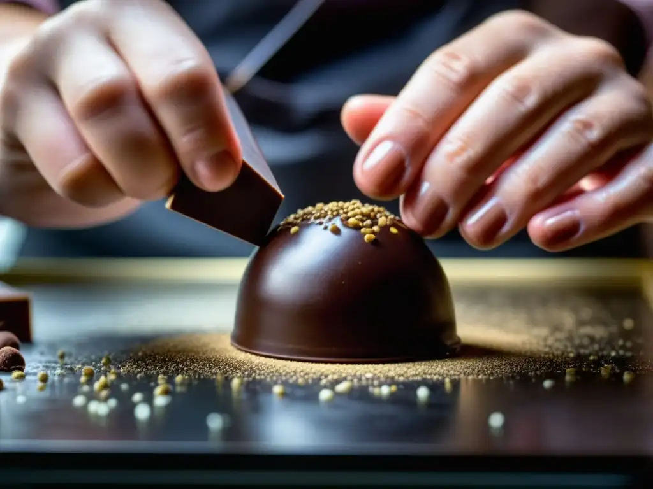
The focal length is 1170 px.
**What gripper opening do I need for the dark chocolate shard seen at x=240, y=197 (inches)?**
1 in.

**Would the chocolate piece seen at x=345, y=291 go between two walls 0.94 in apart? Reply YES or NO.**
NO.

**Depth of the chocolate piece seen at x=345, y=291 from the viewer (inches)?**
13 in.

